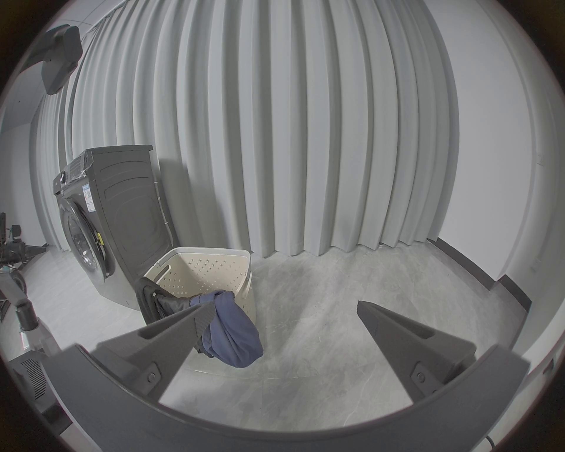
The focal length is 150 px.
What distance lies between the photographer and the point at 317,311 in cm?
68.2

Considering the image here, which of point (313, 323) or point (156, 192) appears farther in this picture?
point (156, 192)

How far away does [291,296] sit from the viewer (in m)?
0.780

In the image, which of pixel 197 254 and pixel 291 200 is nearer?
pixel 197 254

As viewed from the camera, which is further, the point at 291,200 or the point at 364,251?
the point at 364,251

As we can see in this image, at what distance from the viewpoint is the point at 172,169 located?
0.828 metres

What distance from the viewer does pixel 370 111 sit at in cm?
70.6

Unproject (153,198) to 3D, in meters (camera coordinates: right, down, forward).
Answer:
(-0.709, -0.152, 0.680)

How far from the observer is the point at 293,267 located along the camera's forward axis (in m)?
1.005

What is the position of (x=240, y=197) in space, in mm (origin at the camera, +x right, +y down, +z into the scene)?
(-268, -182, 941)

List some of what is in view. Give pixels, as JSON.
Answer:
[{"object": "dark baseboard", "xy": [470, 264]}]

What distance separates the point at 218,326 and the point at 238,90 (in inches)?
43.55

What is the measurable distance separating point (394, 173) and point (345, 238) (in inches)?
22.65

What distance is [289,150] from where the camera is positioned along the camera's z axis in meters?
0.802

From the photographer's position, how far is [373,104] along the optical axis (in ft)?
2.370

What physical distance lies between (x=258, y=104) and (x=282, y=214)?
672 millimetres

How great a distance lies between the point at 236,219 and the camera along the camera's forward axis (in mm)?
965

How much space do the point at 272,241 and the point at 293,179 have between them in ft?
1.513
